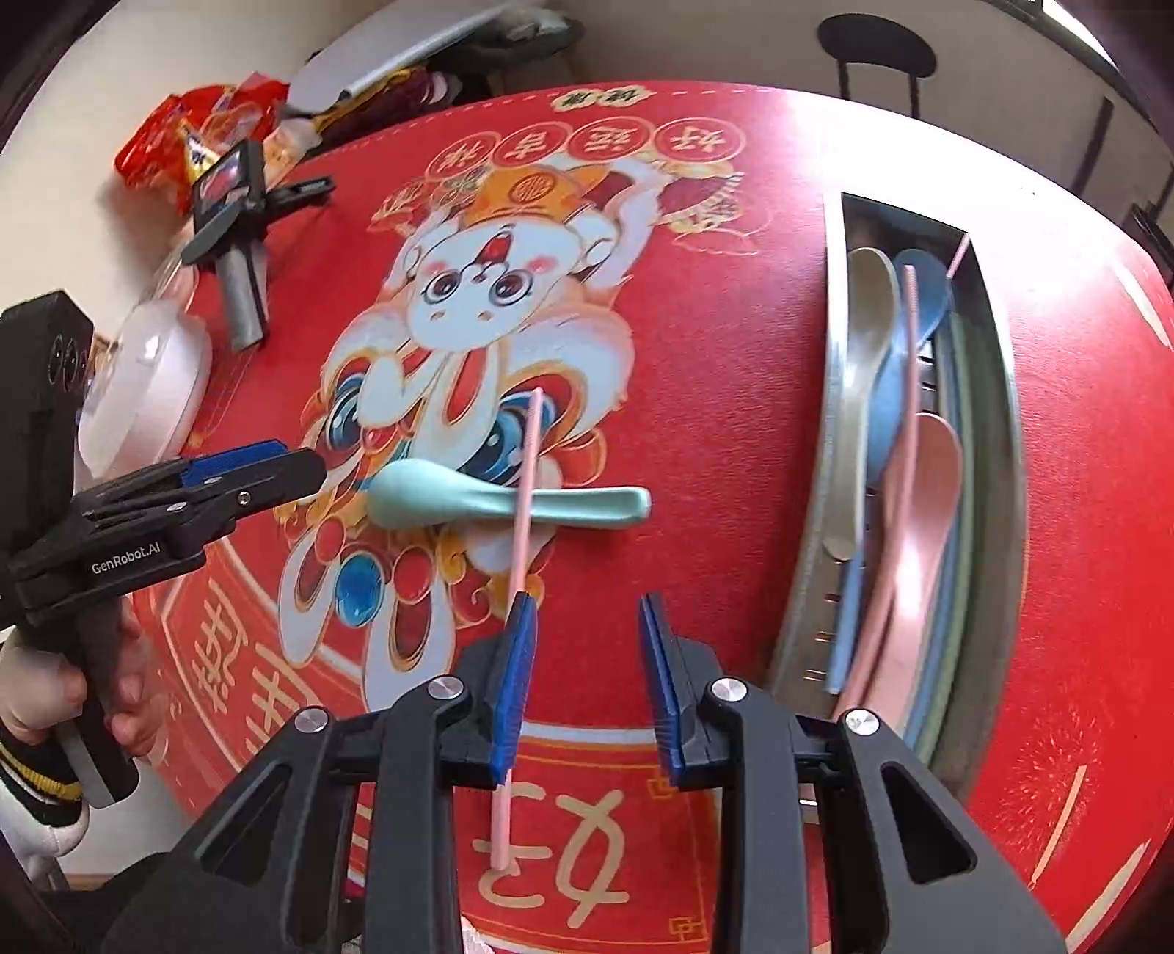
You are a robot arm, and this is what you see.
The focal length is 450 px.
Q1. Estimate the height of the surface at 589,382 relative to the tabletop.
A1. 0.000m.

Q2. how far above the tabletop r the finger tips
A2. 0.055m.

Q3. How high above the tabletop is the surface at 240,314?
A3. 0.039m.

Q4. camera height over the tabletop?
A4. 0.185m.

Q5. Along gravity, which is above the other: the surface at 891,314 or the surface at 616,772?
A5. The surface at 891,314.

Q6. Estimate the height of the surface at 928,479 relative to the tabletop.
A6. 0.017m.

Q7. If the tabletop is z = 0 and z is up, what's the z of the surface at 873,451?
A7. 0.020m.

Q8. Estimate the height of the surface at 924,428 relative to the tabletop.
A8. 0.023m.

